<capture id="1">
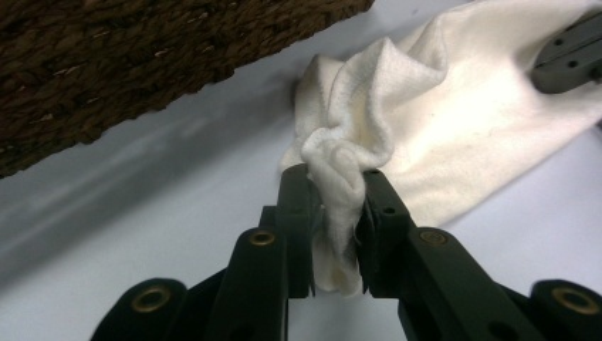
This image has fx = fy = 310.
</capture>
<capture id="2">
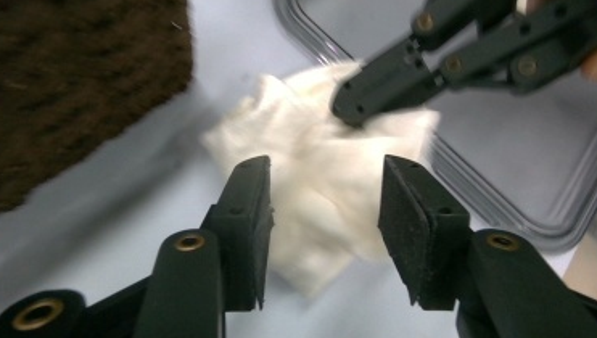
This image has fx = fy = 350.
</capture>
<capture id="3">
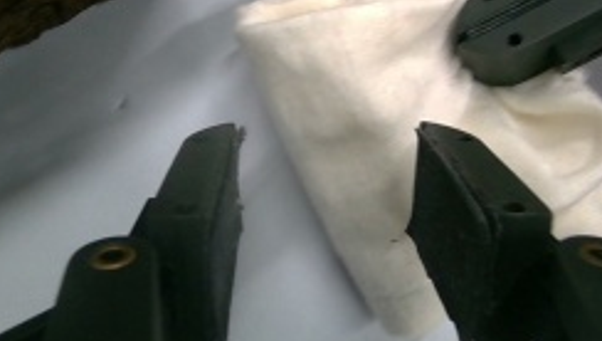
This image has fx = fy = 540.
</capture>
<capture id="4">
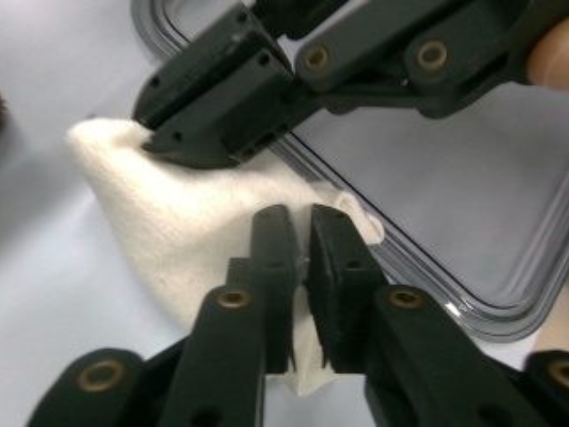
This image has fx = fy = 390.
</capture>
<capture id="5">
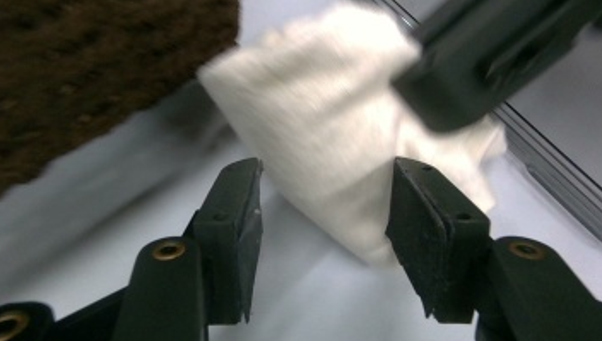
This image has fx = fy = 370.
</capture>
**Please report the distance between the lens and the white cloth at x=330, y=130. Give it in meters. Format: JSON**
{"answer_m": 0.098}

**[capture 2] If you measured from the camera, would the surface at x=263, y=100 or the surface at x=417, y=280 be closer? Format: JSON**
{"answer": "surface at x=417, y=280"}

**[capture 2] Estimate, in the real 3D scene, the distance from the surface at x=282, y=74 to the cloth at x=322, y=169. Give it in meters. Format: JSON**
{"answer_m": 0.078}

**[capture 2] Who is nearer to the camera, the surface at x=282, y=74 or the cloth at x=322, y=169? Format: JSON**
{"answer": "cloth at x=322, y=169"}

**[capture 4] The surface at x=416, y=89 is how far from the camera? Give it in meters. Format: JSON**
{"answer_m": 0.077}

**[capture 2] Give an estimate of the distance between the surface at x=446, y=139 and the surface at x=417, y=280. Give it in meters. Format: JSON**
{"answer_m": 0.119}

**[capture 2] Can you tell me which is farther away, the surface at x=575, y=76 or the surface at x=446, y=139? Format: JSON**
{"answer": "surface at x=575, y=76"}

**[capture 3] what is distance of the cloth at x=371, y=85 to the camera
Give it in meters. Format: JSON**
{"answer_m": 0.109}

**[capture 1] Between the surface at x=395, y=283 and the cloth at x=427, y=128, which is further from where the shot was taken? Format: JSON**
{"answer": "cloth at x=427, y=128"}

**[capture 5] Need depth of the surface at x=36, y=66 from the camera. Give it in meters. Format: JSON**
{"answer_m": 0.089}

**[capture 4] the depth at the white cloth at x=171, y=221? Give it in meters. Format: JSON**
{"answer_m": 0.085}

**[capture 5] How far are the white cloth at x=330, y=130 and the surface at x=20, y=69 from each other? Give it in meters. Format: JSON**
{"answer_m": 0.078}

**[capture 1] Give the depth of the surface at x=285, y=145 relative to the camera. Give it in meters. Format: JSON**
{"answer_m": 0.119}

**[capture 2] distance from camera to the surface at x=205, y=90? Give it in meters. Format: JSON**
{"answer_m": 0.159}

